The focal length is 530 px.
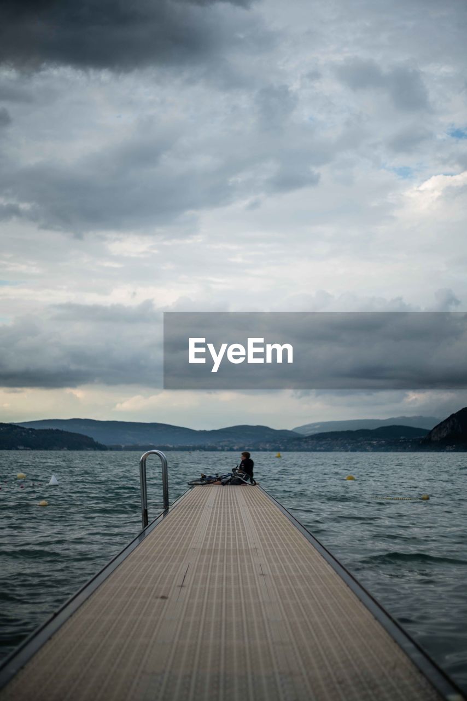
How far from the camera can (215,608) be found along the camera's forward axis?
16.6 feet

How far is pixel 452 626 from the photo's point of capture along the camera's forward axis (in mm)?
6805

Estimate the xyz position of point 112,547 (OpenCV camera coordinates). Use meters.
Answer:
(-2.67, 4.33, 11.62)

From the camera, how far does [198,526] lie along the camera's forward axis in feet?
32.6

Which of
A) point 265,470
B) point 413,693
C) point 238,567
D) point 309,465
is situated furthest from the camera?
point 309,465

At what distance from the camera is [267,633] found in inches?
174

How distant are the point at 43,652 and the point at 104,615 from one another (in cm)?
87

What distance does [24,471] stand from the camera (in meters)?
49.9

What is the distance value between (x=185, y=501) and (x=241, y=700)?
1145cm

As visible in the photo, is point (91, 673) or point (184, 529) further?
point (184, 529)

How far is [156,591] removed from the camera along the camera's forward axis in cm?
558

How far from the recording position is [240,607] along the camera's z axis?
5105 millimetres

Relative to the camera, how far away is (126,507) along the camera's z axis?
19.1 m

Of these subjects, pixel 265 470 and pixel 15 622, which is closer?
pixel 15 622

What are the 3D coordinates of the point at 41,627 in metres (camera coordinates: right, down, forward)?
(-1.61, 2.32, 4.42)

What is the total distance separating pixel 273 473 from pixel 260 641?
1815 inches

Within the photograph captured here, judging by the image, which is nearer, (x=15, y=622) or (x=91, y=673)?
(x=91, y=673)

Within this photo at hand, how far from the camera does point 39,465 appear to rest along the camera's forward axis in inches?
2781

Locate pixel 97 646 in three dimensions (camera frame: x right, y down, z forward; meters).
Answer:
(-1.07, 2.33, 4.15)

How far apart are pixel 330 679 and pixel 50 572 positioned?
7.25 meters

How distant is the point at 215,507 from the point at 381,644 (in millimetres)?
9269

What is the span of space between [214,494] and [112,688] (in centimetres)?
1323

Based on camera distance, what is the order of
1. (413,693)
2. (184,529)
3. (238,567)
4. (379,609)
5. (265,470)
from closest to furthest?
(413,693) → (379,609) → (238,567) → (184,529) → (265,470)
